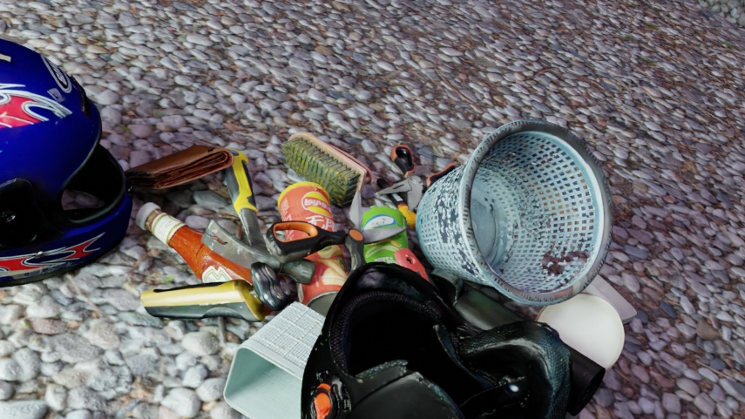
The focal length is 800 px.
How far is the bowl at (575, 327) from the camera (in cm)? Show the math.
Edges: (542, 309), (618, 359)
Physical size parallel to the image plane ≈ 11.7 cm
Size in the image = sqrt((618 - 542)^2 + (359 - 309)^2) = 91 px
Depth = focal length * physical size / size in the image = 800 * 11.7 / 91 = 102.9 cm
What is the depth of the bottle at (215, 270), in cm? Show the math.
Edges: (137, 213), (287, 293)
Physical size parallel to the image plane ≈ 20.5 cm
Size in the image = sqrt((287 - 137)^2 + (293 - 213)^2) = 170 px
Depth = focal length * physical size / size in the image = 800 * 20.5 / 170 = 96.5 cm
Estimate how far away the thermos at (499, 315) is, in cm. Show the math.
Edges: (435, 270), (586, 404)
Physical size parallel to the image plane ≈ 24.7 cm
Size in the image = sqrt((586 - 435)^2 + (404 - 270)^2) = 202 px
Depth = focal length * physical size / size in the image = 800 * 24.7 / 202 = 97.8 cm
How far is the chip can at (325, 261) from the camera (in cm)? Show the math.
Edges: (288, 186), (326, 313)
Physical size parallel to the image plane ≈ 16.9 cm
Size in the image = sqrt((326 - 288)^2 + (313 - 186)^2) = 133 px
Depth = focal length * physical size / size in the image = 800 * 16.9 / 133 = 101.7 cm
